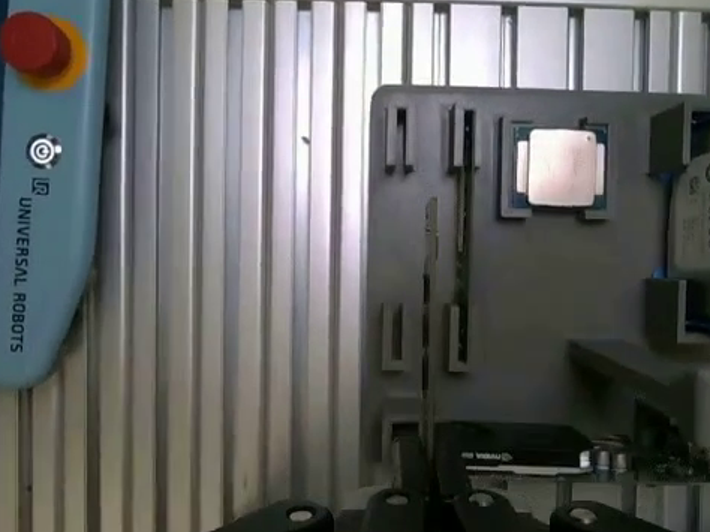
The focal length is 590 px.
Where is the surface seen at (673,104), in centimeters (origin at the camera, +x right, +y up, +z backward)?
(18.5, 9.4, -33.3)

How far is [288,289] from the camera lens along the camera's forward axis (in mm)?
346

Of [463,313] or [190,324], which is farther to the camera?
[190,324]

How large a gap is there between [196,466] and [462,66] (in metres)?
0.281

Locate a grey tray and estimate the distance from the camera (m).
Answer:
[532, 343], 0.335 m

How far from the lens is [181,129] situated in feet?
1.135

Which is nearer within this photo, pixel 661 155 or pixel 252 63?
pixel 661 155

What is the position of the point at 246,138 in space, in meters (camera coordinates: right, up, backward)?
(-0.063, 0.074, -0.346)

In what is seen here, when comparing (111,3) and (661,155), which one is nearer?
(661,155)

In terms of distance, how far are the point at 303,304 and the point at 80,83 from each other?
16.4 centimetres

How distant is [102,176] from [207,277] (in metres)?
0.085

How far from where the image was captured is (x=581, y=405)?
0.335 metres

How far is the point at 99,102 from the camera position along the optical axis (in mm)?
308

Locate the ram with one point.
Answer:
(430,297)

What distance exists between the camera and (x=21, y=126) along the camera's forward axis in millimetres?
304

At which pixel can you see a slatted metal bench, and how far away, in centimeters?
[249,282], 34.6 centimeters

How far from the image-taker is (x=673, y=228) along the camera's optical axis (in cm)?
32.1

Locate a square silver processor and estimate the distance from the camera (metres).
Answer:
(563, 168), 0.320 metres

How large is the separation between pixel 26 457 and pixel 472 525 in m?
0.341

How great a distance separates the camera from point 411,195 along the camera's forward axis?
33.6 cm

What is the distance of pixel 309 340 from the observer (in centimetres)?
34.7

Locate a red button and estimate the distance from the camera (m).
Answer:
(36, 44), 0.285 m
